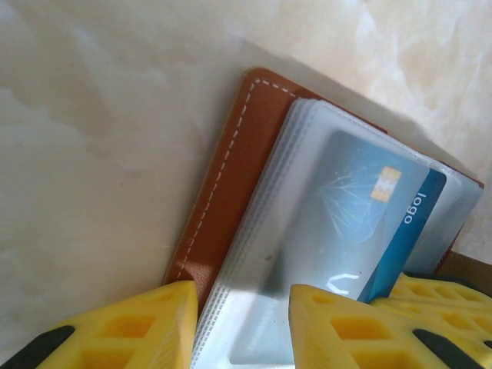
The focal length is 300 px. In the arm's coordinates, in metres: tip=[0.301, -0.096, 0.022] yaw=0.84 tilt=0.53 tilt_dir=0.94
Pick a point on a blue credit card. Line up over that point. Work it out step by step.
Blue credit card: pixel (361, 215)
Spot straight below the gripper: (243, 297)
Offset right in the image ≈ 0.039 m
Offset up in the image ≈ 0.023 m
Image right, in the arm's axes = (cos(yaw), sin(yaw)) = (cos(0.84), sin(0.84)) = (0.667, 0.745)
Image up, in the arm's axes = (-sin(yaw), cos(yaw)) = (-0.745, 0.667)
Move = offset right · image right + offset up · image up = 0.039 · (0.667, 0.745) + 0.023 · (-0.745, 0.667) = (0.009, 0.044) m
New position = tip + move = (0.301, -0.096) + (0.009, 0.044) = (0.310, -0.052) m
Length of the move = √(0.009² + 0.044²) = 0.045 m
Already lined up (within 0.02 m)? 0.045 ≥ 0.02, so no
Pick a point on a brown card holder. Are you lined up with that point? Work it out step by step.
Brown card holder: pixel (231, 177)
Spot straight below the gripper: (243, 297)
Offset right in the image ≈ -0.001 m
Offset up in the image ≈ 0.039 m
Image right, in the arm's axes = (cos(yaw), sin(yaw)) = (cos(0.84), sin(0.84)) = (0.667, 0.745)
Image up, in the arm's axes = (-sin(yaw), cos(yaw)) = (-0.745, 0.667)
Move = offset right · image right + offset up · image up = -0.001 · (0.667, 0.745) + 0.039 · (-0.745, 0.667) = (-0.030, 0.025) m
New position = tip + move = (0.301, -0.096) + (-0.030, 0.025) = (0.271, -0.071) m
Length of the move = √((-0.030)² + 0.025²) = 0.039 m
Lined up (within 0.02 m)? 0.039 ≥ 0.02, so no
